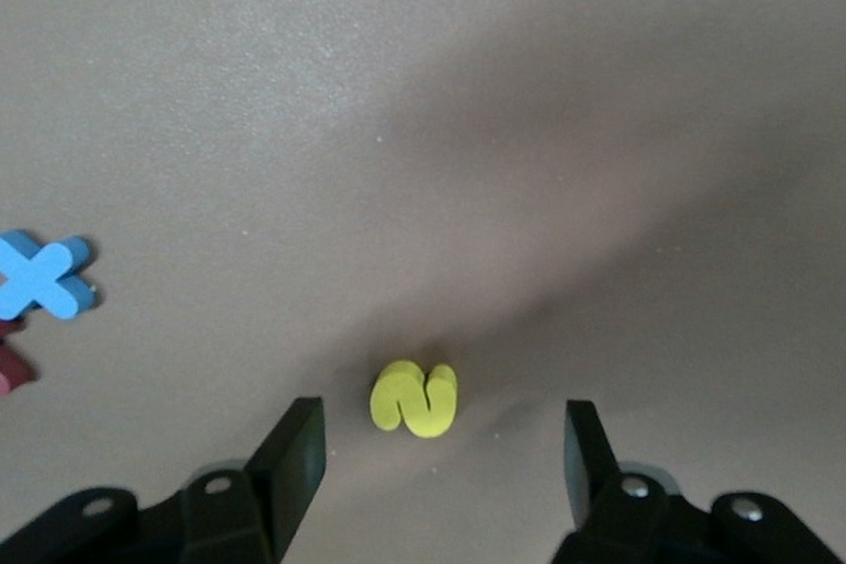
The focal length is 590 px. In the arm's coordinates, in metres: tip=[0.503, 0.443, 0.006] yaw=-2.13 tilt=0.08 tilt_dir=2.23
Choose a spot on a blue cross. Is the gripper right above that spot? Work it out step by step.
Blue cross: pixel (44, 277)
Spot straight below the gripper: (449, 422)
Gap right in the image: about -0.112 m
Gap up in the image: about 0.043 m
Image right, in the arm's axes = (cos(yaw), sin(yaw)) = (cos(-2.13), sin(-2.13)) = (-0.531, -0.848)
Image up, in the arm's axes = (-sin(yaw), cos(yaw)) = (0.848, -0.531)
Move = gap right * image right + gap up * image up = -0.112 * (-0.531, -0.848) + 0.043 * (0.848, -0.531) = (0.096, 0.072) m
Goal = tip + move = (0.503, 0.443) + (0.096, 0.072) = (0.599, 0.515) m
Length of the move = sqrt(0.096^2 + 0.072^2) = 0.120 m
Lined up (within 0.02 m)? 0.120 >= 0.02, so no
